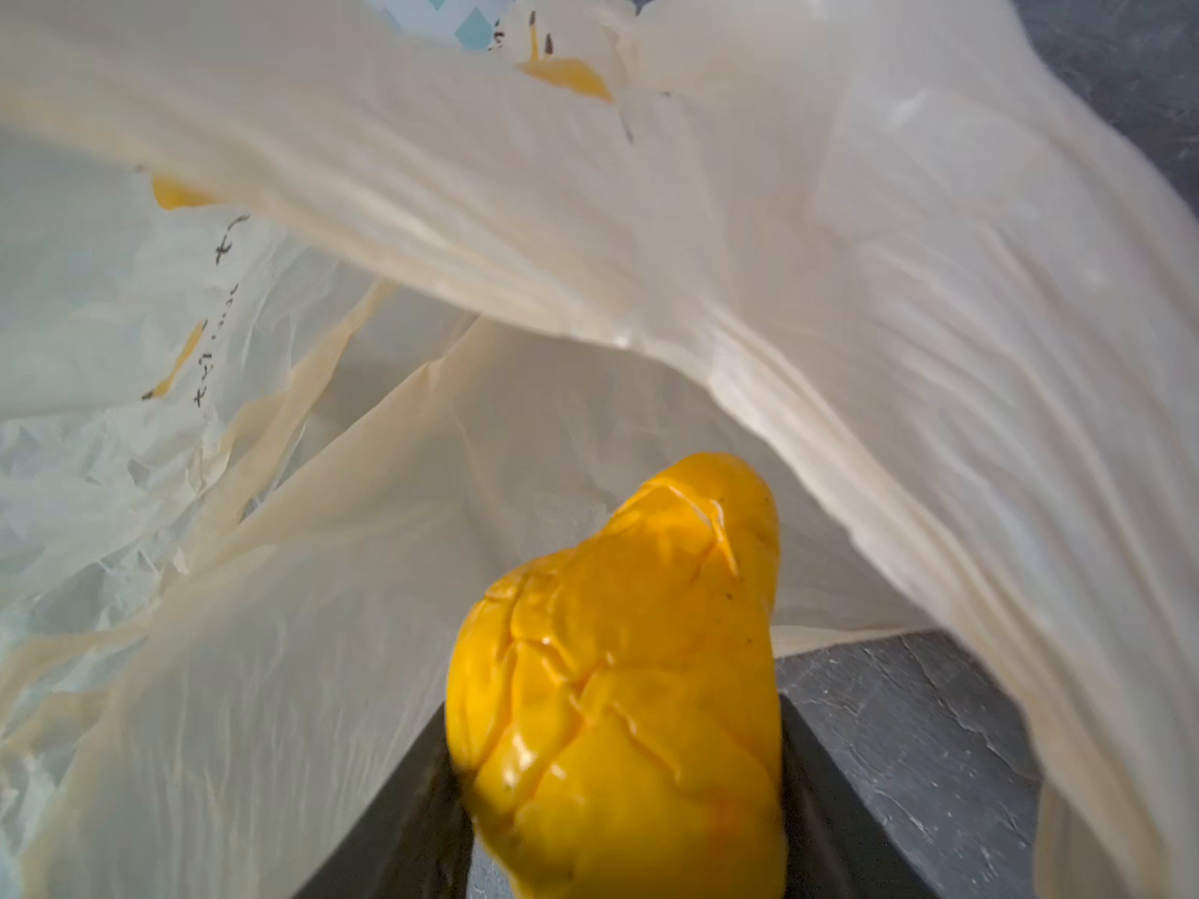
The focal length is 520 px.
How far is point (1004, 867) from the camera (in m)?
0.148
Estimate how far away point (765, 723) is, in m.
0.077
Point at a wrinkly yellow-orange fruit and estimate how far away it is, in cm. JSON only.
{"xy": [613, 700], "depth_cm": 7.1}
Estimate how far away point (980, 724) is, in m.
0.158
